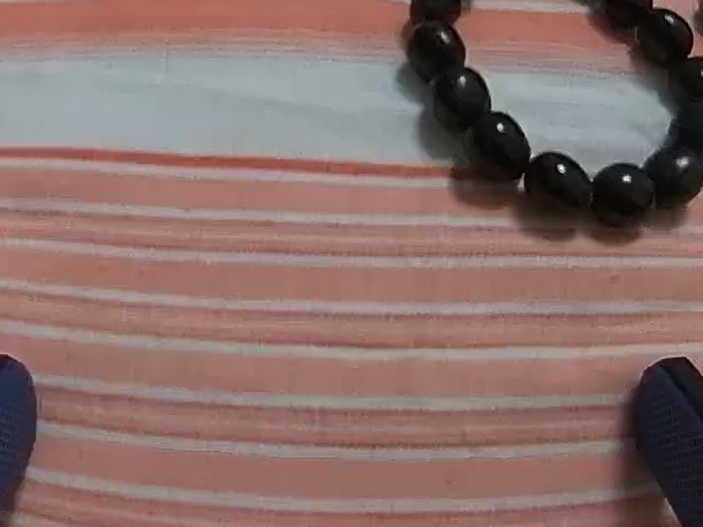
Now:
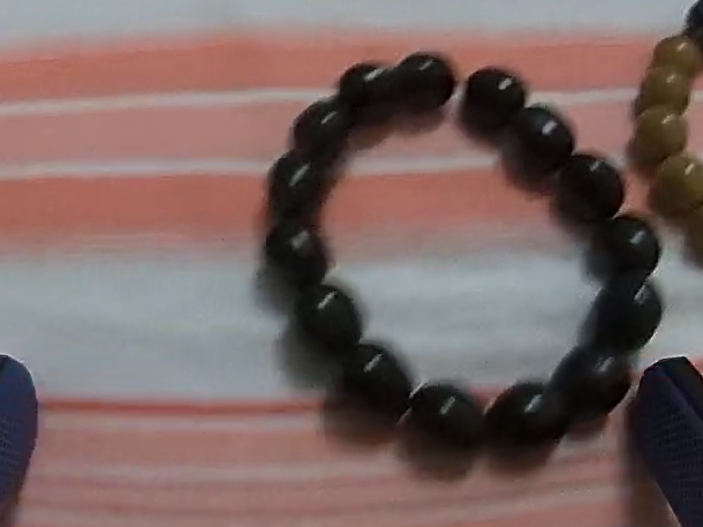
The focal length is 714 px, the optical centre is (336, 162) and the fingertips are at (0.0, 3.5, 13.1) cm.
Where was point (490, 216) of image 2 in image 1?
[585, 49]
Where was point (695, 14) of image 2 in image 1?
out of view
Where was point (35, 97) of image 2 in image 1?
out of view
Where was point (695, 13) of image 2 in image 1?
out of view
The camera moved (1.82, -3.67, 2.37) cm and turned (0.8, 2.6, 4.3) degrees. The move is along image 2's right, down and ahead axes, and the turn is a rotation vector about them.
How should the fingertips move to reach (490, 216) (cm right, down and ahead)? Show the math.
In image 1: (585, 49)
Lens distortion: large, but it has little effect on this depth
Without the rotation = (585, 49) rotated by (-0.8, -2.6, -4.3) degrees = (540, 44)
Disparity in y = 44 - 216 = -172 px
Pixels from centre = 44 - 162 = -118 px
Depth = (focal length × move down - pixels from centre × move ahead) / disparity = (714 × (-3.67) - (-118) × 2.37) / (-172) = (-2620.38 - (-279.66)) / (-172) = -2340.72 / (-172) = 13.6 cm
Right of the camera = (x - centre x) × depth / focal length = (490 - 336) × 13.6 / 714 = 2.9 cm
Down from the camera = (y - centre y) × depth / focal length = (216 - 162) × 13.6 / 714 = 1.0 cm
Offset = (right, down, depth) - fingertips = (2.9, 1.0, 13.6) - (0.0, 3.5, 13.1) = (2.9, -2.5, 0.5) cm
If I closed now, would that point be between the fingertips? no
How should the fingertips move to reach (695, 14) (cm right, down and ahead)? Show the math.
In image 1: out of view, so can't triangulate
Depth by eye ≈ 14.7 cm
Right of the camera ≈ 8.3 cm
Down from the camera ≈ -3.4 cm
Offset = (right, down, depth) - fingertips = (8.3, -3.4, 14.7) - (0.0, 3.5, 13.1) = (8.3, -6.9, 1.6) cm
If I closed now, would that point be between the fingertips? no
